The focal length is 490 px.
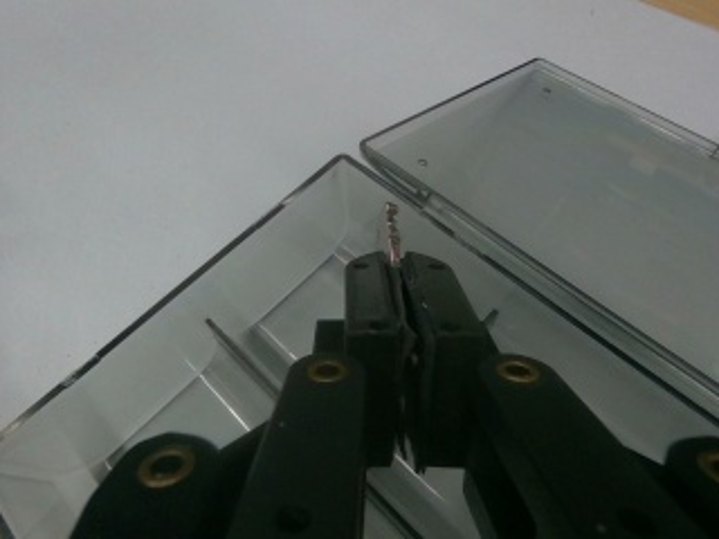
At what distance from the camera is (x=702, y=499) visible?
0.175 feet

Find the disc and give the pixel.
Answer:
[389, 227]

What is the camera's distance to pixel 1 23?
0.849 ft

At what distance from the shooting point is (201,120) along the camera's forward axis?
217 millimetres

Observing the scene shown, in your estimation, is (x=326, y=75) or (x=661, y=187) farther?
(x=326, y=75)

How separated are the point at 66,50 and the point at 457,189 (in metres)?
0.21

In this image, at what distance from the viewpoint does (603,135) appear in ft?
0.67

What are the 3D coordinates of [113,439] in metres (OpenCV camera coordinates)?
(-0.074, 0.051, 0.144)

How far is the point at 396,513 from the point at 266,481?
9.8 cm

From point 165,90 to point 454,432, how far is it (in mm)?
214

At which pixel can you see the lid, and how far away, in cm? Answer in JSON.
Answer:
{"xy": [612, 225], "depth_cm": 18.2}

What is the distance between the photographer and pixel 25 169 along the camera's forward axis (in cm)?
20.7

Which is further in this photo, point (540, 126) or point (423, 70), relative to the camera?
point (423, 70)

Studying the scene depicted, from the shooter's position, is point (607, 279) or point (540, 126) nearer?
point (607, 279)

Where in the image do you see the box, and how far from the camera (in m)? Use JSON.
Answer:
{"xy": [151, 326], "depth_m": 0.123}

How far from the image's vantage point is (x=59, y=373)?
0.529ft

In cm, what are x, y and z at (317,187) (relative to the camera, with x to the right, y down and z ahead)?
(-1.2, -2.4, 14.4)

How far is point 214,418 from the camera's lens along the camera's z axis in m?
0.15

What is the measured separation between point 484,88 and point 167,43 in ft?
0.52

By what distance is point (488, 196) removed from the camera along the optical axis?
0.19 m
